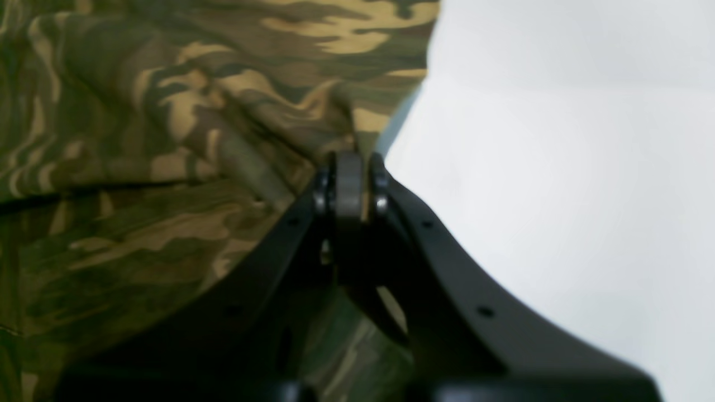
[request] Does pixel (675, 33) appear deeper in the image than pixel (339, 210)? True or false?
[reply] true
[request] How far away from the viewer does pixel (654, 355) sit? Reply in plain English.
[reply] In this image, the depth of pixel (654, 355) is roughly 7 in.
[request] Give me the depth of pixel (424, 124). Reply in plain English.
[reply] Pixel (424, 124) lies at roughly 7 in from the camera.
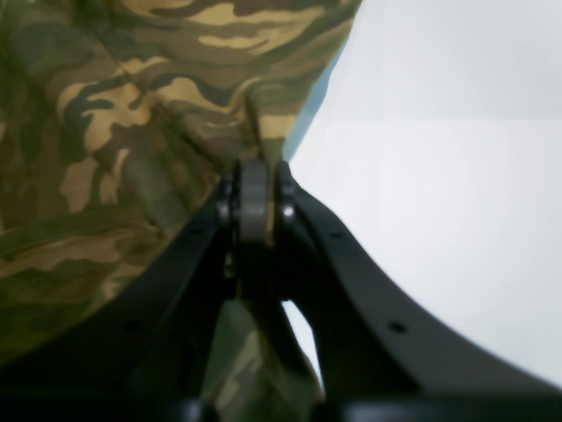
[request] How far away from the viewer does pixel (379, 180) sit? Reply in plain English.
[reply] In this image, the depth of pixel (379, 180) is roughly 8 in.
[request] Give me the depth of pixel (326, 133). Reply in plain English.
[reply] Pixel (326, 133) lies at roughly 8 in from the camera.
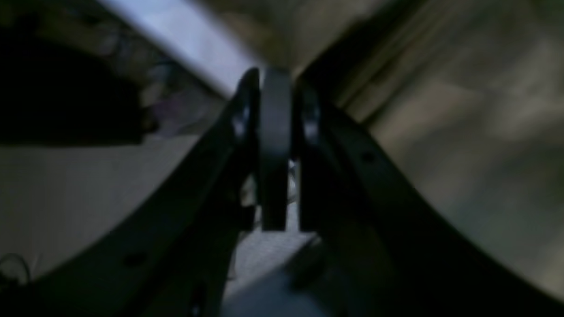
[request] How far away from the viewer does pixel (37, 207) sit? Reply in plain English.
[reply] In this image, the depth of pixel (37, 207) is roughly 53 in.
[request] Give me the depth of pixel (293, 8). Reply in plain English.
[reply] Pixel (293, 8) lies at roughly 6 in from the camera.
